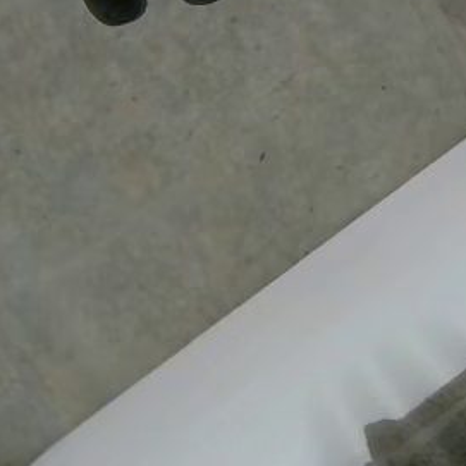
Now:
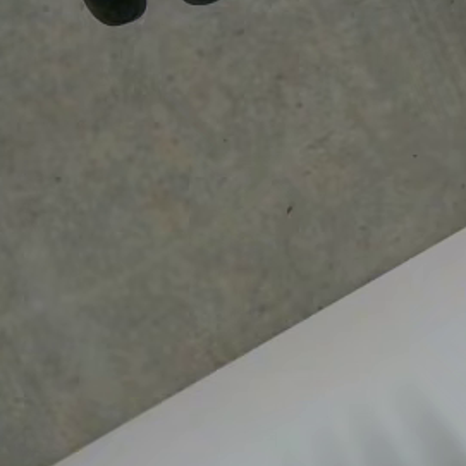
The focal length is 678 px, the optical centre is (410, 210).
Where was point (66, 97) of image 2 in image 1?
[12, 65]
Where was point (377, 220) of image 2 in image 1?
[353, 158]
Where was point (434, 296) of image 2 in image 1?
[419, 225]
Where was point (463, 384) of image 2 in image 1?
[457, 303]
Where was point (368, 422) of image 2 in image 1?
[367, 353]
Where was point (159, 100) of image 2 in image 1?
[111, 58]
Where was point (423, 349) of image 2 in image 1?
[414, 276]
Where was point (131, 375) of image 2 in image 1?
[125, 343]
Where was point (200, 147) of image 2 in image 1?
[161, 102]
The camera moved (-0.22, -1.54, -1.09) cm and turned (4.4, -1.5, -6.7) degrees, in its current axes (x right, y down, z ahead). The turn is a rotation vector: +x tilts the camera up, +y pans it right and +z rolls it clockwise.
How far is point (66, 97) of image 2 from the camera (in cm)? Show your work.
Same point in image 1: (12, 65)
Lens distortion: too large to triangulate
Estimated depth ≈ 56.3 cm
